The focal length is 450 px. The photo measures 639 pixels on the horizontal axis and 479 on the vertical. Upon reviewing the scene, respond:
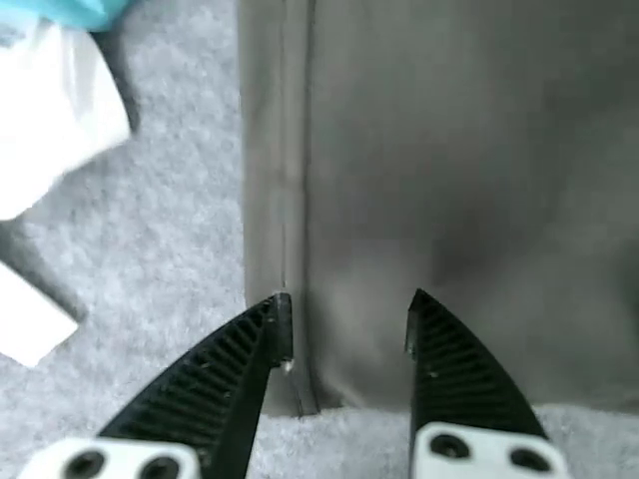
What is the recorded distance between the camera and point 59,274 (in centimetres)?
15.3

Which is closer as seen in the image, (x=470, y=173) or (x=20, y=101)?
(x=20, y=101)

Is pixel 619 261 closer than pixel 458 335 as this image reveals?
No

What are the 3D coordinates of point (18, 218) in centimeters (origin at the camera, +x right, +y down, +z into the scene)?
(-9.2, -0.5, 14.4)

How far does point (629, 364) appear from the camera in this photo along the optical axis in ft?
0.52

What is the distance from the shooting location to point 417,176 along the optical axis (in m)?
0.14

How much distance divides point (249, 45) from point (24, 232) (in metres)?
0.09

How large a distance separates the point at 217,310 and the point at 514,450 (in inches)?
4.26

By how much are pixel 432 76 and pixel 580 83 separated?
0.04m

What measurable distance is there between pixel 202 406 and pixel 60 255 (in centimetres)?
9.2

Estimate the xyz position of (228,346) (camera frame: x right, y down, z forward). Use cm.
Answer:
(-1.9, 2.6, 10.6)

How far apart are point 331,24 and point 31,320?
0.13 metres

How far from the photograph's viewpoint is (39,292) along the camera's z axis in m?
0.15

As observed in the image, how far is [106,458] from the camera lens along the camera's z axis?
0.07 meters

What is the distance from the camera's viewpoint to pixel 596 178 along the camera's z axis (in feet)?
0.45

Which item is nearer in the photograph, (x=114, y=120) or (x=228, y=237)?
(x=114, y=120)

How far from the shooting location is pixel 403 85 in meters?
0.13

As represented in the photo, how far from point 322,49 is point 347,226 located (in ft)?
0.17

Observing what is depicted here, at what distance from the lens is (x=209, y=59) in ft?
0.41

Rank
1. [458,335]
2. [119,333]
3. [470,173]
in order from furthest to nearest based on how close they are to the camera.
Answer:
[119,333] → [470,173] → [458,335]

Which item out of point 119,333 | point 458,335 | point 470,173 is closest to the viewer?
point 458,335

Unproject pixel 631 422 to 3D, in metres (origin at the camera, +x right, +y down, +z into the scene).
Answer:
(0.134, 0.078, 0.187)

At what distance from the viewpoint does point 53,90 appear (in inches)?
4.44
